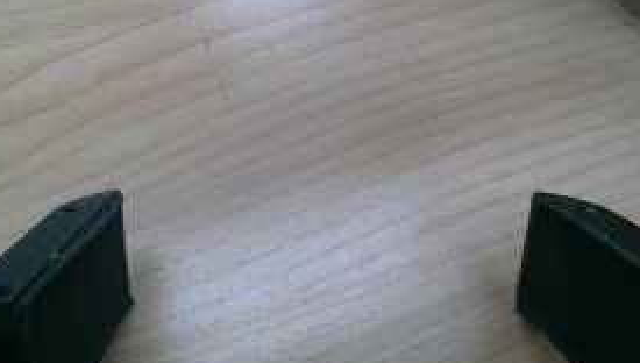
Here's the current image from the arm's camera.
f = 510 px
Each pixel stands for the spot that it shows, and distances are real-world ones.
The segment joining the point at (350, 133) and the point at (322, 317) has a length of 4.5 cm.
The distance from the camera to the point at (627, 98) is 13.3 cm.
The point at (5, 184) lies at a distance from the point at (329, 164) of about 7.3 cm.
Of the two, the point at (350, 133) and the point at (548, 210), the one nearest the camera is the point at (548, 210).
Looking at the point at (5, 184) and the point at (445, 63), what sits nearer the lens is the point at (5, 184).
